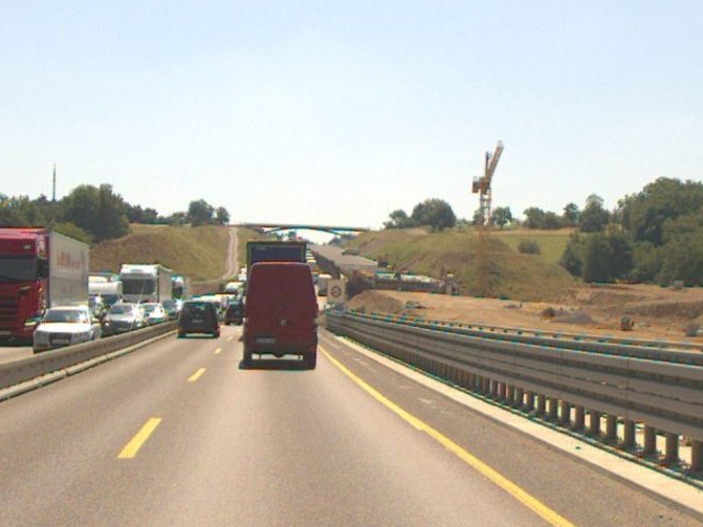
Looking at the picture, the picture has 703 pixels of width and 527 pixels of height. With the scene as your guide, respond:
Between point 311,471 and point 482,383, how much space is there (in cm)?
1628

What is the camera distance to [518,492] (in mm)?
14634

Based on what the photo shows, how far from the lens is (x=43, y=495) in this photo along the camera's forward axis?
1386 centimetres

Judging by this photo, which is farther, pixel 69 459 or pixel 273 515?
pixel 69 459

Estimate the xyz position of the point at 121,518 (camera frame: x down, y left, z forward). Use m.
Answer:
(1.79, 1.70, 12.38)

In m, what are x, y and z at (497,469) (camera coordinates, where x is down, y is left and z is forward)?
(1.94, -1.43, 16.70)

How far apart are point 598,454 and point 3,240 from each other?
4507 centimetres

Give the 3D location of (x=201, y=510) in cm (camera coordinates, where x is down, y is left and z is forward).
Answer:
(181, 115, 1294)

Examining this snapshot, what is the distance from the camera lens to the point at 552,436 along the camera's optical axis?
2030cm

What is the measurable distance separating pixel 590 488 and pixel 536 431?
6046mm

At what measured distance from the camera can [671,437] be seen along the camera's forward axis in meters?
17.1

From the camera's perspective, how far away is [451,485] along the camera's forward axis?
1515cm

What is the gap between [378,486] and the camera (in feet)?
49.2

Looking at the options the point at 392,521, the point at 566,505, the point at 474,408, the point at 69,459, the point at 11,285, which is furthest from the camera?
the point at 11,285

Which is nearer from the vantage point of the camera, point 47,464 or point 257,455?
point 47,464

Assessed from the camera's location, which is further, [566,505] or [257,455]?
[257,455]

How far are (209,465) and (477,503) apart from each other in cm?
385

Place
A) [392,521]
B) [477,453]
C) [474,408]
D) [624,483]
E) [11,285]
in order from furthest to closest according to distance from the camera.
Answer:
[11,285]
[474,408]
[477,453]
[624,483]
[392,521]

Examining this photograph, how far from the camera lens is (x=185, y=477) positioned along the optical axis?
15574 mm

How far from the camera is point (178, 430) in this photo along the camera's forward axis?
21.2 m

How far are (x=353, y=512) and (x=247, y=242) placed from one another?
5957 cm

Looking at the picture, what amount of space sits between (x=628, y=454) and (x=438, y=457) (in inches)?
78.9

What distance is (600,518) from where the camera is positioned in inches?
509
